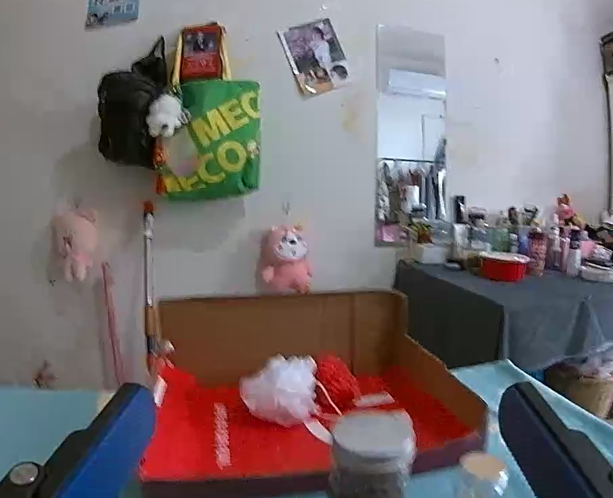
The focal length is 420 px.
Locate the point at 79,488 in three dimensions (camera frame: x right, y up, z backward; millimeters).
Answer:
(-47, -48, -65)

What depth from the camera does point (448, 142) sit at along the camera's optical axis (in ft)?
5.083

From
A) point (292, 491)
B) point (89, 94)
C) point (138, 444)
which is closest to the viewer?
point (138, 444)

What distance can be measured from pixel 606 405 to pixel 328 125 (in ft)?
4.979

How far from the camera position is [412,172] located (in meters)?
1.538

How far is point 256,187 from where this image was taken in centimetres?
130.7

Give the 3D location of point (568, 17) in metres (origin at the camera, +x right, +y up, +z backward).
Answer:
(1.320, 1.211, -1.583)

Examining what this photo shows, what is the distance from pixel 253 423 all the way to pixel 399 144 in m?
1.269

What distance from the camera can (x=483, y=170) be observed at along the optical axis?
1.590 metres

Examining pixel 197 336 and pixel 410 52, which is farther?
pixel 410 52

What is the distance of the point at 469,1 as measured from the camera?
58.79 inches

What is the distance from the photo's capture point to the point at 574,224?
1.554m

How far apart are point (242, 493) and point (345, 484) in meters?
0.141

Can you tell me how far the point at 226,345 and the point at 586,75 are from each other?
83.73 inches

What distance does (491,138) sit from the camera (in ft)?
5.186

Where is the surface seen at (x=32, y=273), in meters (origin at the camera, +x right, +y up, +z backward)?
(-1.028, -0.081, -1.319)

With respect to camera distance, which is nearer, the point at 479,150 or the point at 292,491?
the point at 292,491

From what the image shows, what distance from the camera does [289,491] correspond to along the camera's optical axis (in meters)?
0.344

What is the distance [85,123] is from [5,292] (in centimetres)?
71.2

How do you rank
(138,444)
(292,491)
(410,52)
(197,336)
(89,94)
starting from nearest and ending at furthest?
1. (138,444)
2. (292,491)
3. (197,336)
4. (89,94)
5. (410,52)

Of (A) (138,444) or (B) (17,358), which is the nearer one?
(A) (138,444)

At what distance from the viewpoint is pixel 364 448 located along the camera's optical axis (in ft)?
0.790

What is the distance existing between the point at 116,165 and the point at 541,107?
5.865ft
